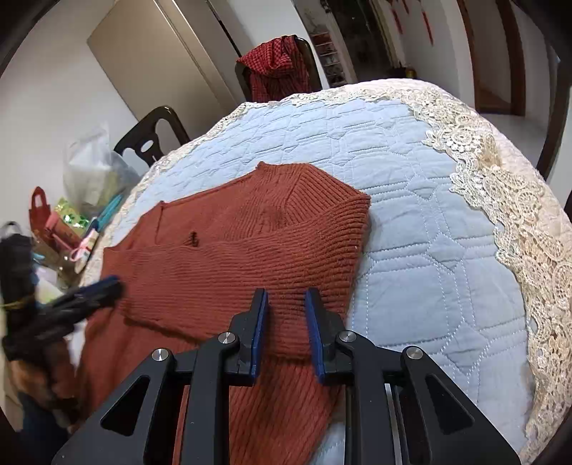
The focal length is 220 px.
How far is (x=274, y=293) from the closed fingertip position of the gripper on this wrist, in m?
0.009

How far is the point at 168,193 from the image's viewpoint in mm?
350

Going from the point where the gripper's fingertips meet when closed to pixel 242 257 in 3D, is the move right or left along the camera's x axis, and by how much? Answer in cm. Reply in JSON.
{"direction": "left", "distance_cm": 3.1}

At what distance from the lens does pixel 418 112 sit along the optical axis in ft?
0.681

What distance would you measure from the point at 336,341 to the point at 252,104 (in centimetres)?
52.0

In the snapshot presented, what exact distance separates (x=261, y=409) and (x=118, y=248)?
345 mm

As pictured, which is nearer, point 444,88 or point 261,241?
point 261,241

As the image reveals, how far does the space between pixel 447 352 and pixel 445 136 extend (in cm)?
20.3

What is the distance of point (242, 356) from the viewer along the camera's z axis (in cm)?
7.1

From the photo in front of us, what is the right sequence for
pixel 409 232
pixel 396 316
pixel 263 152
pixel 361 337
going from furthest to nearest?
pixel 263 152 → pixel 409 232 → pixel 396 316 → pixel 361 337

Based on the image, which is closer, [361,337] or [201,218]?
[361,337]

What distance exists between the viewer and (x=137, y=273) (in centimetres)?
20.7

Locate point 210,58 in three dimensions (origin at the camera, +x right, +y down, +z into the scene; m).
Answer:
(-0.339, -0.834, 0.713)

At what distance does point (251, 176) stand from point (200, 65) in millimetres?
969

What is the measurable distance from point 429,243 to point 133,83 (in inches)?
56.28

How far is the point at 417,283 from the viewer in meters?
0.108

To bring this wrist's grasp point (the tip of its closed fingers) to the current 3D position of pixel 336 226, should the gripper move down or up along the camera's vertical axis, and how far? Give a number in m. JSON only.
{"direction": "up", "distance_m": 0.045}

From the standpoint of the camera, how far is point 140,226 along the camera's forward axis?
0.967 feet

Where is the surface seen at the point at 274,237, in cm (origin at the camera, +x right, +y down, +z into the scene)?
(-0.7, -0.2, 16.0)

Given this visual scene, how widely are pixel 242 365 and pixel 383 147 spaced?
21.8 centimetres

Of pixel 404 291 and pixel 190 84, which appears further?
pixel 190 84

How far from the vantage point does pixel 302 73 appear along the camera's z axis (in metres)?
0.717

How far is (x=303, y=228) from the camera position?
153 mm

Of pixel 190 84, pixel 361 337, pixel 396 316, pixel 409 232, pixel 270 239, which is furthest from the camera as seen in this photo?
pixel 190 84

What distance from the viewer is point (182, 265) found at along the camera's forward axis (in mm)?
182

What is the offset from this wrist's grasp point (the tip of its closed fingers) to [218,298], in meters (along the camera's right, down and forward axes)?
(-0.046, 0.004, 0.014)

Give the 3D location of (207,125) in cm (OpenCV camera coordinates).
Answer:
(-40.6, -60.5, 100.1)
